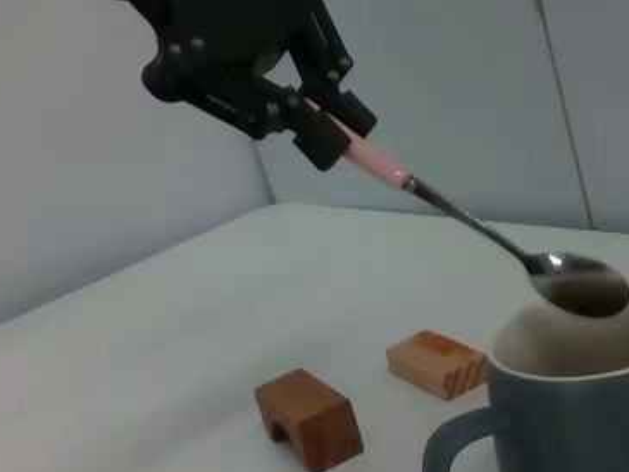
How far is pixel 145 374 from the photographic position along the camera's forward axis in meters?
0.71

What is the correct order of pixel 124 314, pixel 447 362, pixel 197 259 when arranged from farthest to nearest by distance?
pixel 197 259
pixel 124 314
pixel 447 362

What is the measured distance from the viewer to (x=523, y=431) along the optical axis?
361 millimetres

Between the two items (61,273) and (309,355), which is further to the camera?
(61,273)

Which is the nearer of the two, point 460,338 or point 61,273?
point 460,338

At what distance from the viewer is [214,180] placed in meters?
1.05

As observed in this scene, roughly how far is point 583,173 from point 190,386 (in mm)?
305

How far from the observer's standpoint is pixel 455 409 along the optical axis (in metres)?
0.54

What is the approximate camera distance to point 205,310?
2.628ft

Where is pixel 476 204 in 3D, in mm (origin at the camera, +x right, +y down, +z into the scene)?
(129, -25, 827)

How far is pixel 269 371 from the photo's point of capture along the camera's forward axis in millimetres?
654

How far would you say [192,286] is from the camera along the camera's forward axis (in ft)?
2.88

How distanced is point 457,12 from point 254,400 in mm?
324

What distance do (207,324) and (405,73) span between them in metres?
0.25

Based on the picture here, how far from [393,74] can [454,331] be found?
281 millimetres

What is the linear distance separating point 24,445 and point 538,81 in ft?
1.35

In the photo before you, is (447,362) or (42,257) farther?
(42,257)

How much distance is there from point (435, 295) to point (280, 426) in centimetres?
19.0

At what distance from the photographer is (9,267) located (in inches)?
37.55

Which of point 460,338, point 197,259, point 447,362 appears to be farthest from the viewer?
point 197,259

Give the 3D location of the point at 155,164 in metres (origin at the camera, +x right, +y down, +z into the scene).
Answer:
(-0.154, -0.070, 1.014)

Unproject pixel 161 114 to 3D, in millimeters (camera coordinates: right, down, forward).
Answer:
(-148, -118, 1011)

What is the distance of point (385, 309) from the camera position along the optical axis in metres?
0.70
